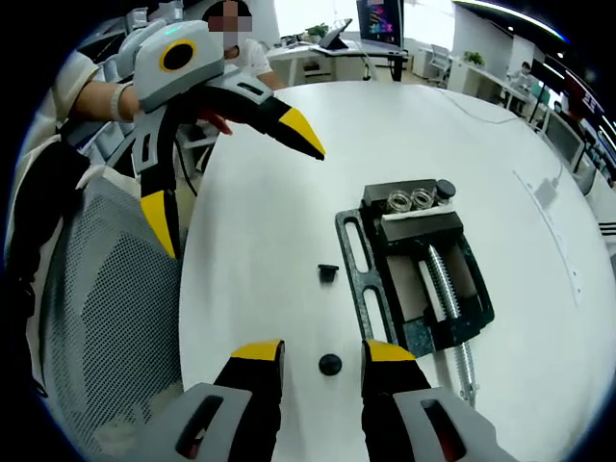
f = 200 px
In this photo, of the surface at column 394, row 339 and the surface at column 397, row 84, the more distant one is the surface at column 397, row 84.
Looking through the camera, the surface at column 360, row 294 is about 16.7 centimeters away.
As the crow flies, the surface at column 394, row 339 to the surface at column 319, row 214 is 14.4 centimeters.
